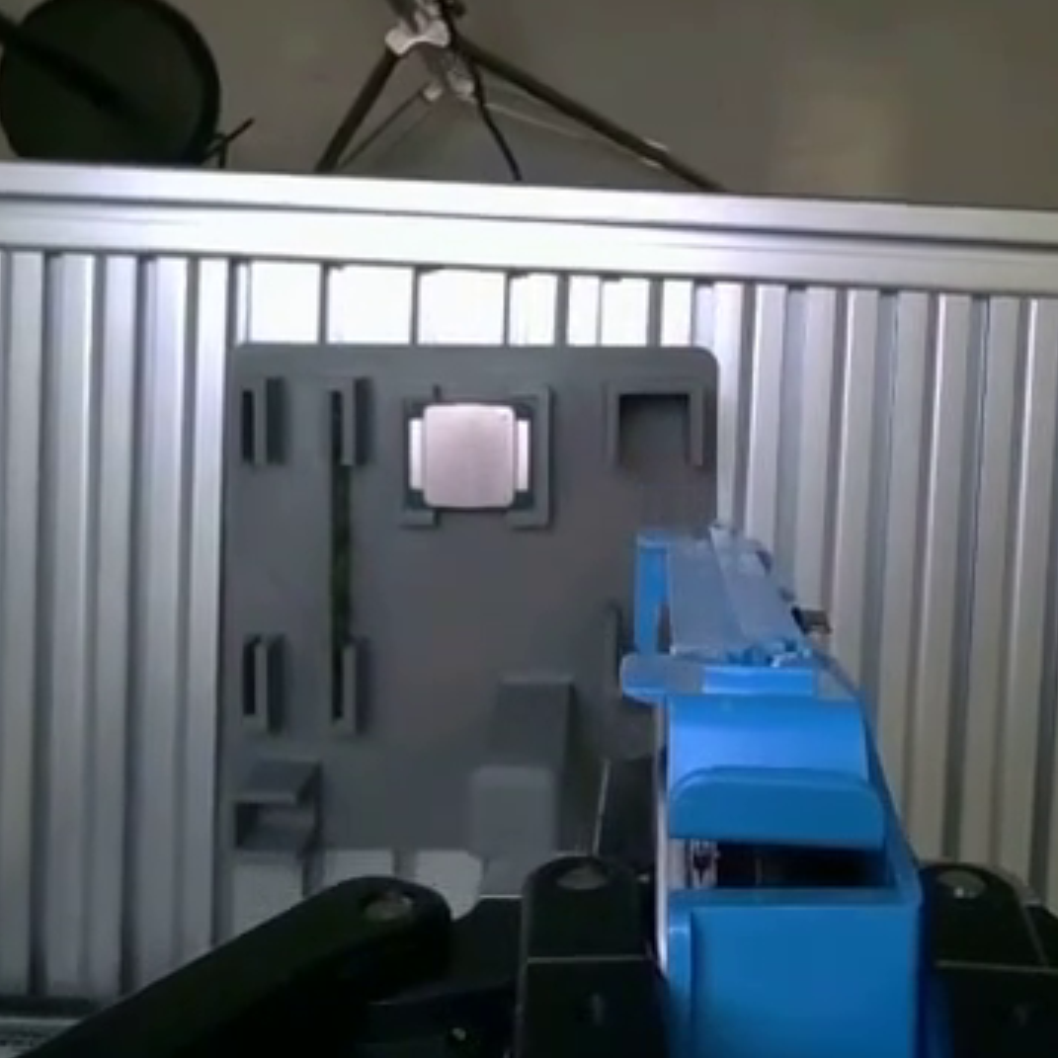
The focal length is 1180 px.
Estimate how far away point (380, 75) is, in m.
0.99
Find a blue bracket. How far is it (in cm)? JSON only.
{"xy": [795, 991], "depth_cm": 10.3}
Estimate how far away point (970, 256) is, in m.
0.52
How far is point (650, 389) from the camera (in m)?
0.47
